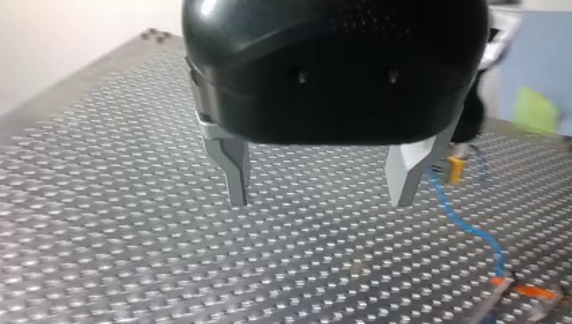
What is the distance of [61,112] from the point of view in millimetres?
541

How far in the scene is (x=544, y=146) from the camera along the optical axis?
2.228 feet

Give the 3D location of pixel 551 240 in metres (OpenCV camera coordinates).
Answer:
(0.311, 0.079, 0.491)

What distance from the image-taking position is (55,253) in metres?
0.374

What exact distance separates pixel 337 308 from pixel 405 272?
94mm

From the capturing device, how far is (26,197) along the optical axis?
1.374 feet

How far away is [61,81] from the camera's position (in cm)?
60.0

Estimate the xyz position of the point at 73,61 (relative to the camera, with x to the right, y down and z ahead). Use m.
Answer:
(-0.771, -0.402, 1.461)

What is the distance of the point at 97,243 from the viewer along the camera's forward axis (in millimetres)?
389

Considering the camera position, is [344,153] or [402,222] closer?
[402,222]

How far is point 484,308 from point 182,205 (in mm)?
322

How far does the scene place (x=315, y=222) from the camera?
1.492ft

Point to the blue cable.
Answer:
(472, 230)

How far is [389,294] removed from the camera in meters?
0.393

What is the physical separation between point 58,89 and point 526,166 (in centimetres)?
69.1

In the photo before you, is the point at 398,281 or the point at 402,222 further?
the point at 402,222

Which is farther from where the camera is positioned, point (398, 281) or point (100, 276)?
point (398, 281)

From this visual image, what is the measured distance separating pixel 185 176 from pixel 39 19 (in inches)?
50.37
